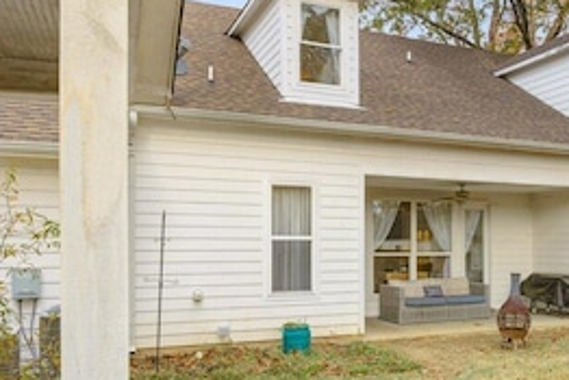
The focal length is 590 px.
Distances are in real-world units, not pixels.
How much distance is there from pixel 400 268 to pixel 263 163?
4.01 m

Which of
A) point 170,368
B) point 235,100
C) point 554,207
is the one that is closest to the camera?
point 170,368

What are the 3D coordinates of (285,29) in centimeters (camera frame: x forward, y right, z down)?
(914, 9, -236)

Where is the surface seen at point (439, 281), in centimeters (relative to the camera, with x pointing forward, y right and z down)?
(1046, 290, 170)

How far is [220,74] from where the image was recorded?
9204 millimetres

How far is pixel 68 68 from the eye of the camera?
1298 millimetres

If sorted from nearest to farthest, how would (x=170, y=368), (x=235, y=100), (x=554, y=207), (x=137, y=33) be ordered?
(x=137, y=33) < (x=170, y=368) < (x=235, y=100) < (x=554, y=207)

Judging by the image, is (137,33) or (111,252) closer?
(111,252)

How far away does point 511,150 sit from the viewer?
32.0 ft

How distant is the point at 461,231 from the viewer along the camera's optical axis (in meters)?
11.3

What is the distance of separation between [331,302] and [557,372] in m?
3.31

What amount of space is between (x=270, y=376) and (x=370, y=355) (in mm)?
1462

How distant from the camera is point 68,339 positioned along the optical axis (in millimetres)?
1231

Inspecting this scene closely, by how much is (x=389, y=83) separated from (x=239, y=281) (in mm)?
4806

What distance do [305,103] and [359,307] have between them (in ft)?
10.4

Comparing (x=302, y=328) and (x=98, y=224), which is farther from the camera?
(x=302, y=328)

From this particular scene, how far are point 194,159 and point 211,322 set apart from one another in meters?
2.18

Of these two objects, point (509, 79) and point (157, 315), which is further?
point (509, 79)

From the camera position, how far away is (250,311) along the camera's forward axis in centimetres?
813

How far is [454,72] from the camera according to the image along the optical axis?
1222 cm

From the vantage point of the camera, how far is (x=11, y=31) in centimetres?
374

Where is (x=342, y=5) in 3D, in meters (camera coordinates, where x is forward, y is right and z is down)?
(9.35, 0.96, -2.81)

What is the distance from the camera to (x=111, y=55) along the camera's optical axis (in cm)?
131
